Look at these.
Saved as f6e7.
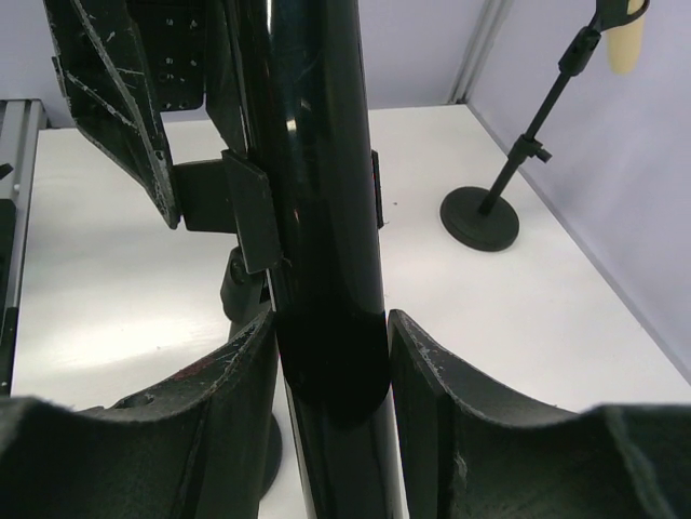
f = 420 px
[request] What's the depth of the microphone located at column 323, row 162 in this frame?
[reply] 11 centimetres
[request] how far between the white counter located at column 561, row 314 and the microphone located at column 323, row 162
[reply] 52 centimetres
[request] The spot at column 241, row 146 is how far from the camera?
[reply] 18 centimetres
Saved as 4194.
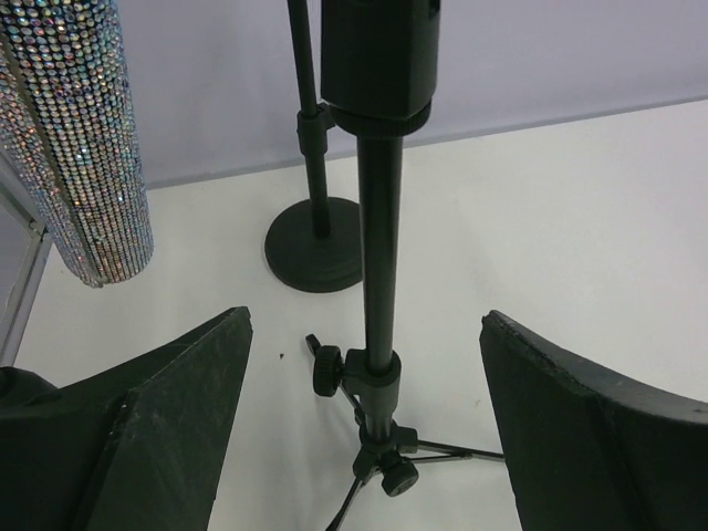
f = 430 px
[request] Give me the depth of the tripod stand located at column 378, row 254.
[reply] 12 centimetres
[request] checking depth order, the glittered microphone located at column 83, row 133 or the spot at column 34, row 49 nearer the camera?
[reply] the spot at column 34, row 49
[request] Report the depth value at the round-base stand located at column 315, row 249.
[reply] 41 centimetres
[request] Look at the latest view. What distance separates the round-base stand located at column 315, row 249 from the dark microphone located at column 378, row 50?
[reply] 34 centimetres
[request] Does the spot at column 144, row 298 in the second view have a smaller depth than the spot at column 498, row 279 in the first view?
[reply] yes
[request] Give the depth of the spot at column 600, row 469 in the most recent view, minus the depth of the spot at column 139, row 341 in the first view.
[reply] -35 centimetres
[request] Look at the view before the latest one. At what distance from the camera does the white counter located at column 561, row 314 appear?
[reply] 53 centimetres
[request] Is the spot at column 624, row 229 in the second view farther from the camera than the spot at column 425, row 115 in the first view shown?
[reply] no
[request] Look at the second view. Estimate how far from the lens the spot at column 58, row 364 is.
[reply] 36 centimetres
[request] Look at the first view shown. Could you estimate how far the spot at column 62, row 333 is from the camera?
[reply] 42 centimetres
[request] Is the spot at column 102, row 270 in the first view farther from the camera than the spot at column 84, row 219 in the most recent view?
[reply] yes
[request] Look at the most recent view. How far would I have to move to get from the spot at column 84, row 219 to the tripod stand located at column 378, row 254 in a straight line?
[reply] 11 centimetres
